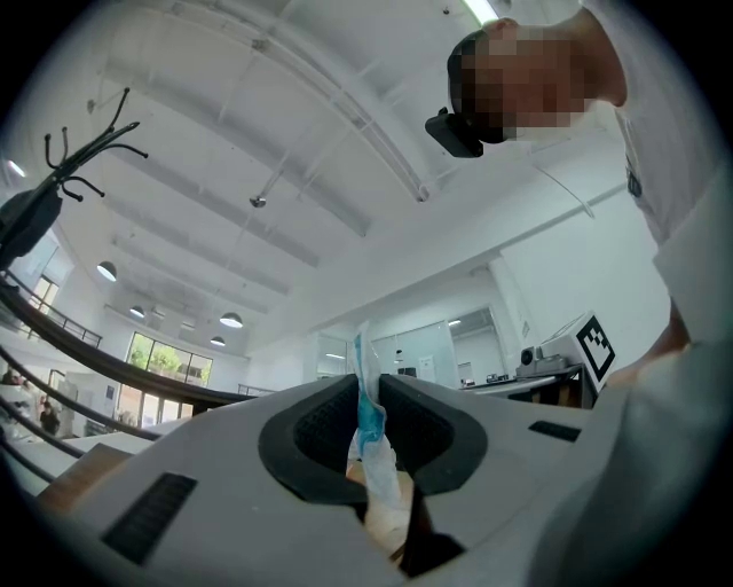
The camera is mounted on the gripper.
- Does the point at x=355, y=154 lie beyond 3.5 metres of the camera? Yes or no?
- no
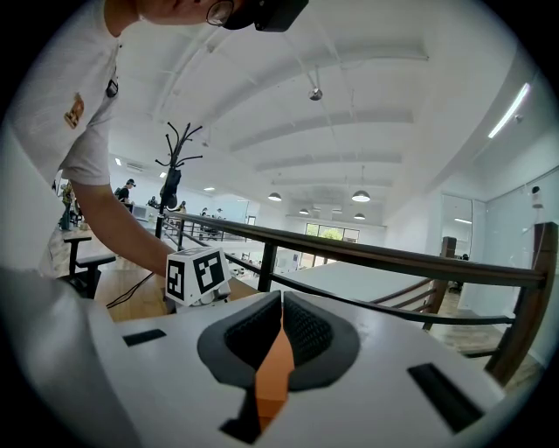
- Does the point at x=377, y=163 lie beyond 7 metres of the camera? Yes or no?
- no
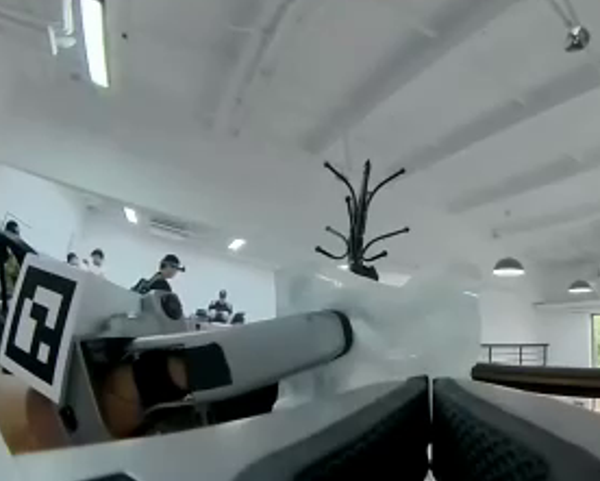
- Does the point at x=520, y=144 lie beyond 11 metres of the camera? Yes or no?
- no
